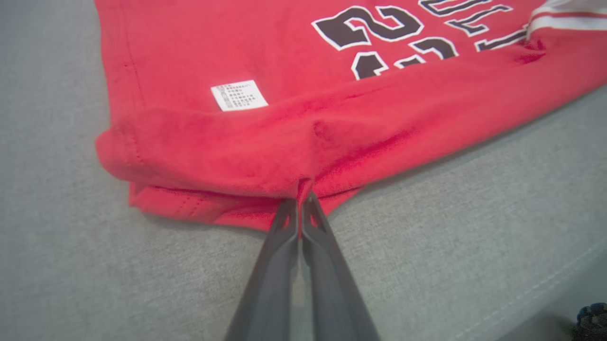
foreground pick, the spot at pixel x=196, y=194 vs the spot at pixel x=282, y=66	the spot at pixel x=196, y=194
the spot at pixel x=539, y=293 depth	12 cm
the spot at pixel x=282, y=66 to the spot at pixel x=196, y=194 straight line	9 cm
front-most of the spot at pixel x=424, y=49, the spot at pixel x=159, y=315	the spot at pixel x=159, y=315
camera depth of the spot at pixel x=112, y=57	14 cm
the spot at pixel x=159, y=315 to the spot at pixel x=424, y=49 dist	21 cm
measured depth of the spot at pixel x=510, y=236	12 cm
